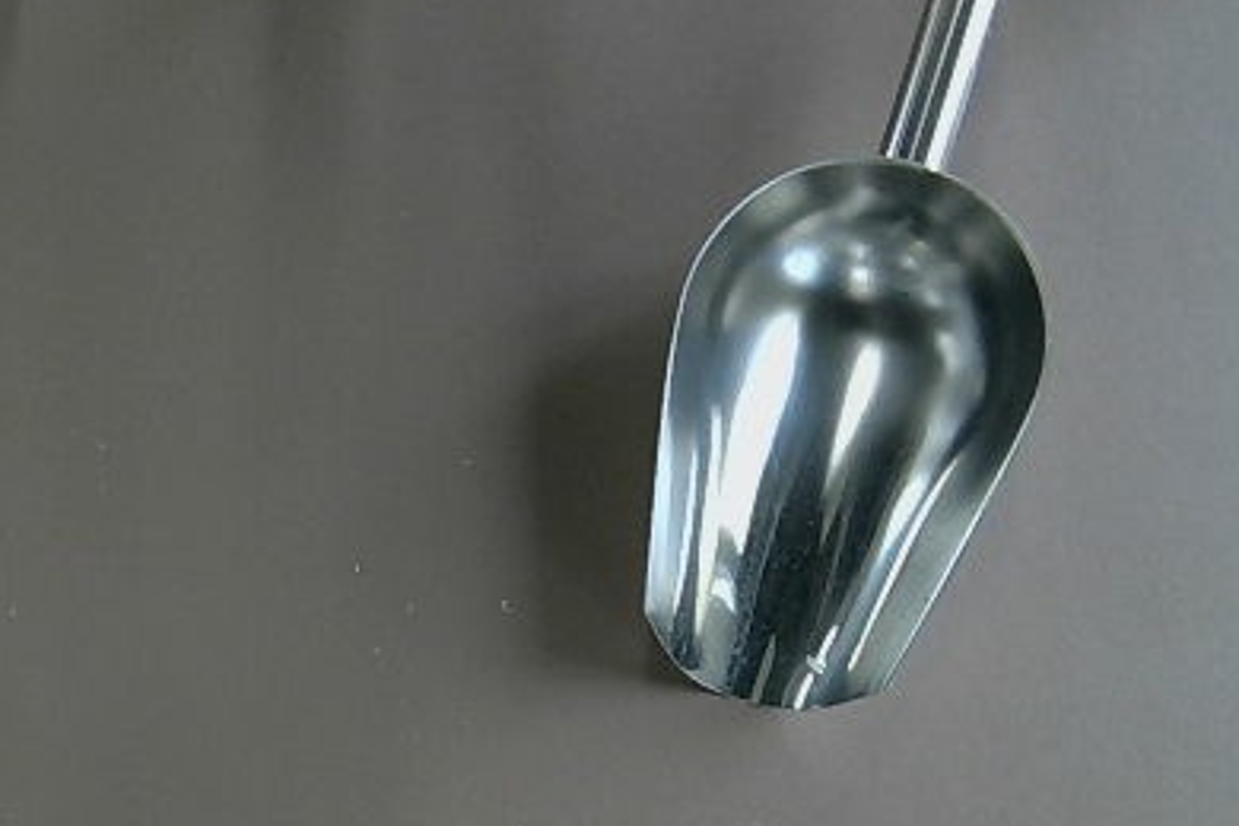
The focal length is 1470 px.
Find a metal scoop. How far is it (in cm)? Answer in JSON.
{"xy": [859, 335], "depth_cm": 40.4}
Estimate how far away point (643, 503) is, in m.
0.421
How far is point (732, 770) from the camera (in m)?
0.408
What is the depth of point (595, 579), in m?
0.417
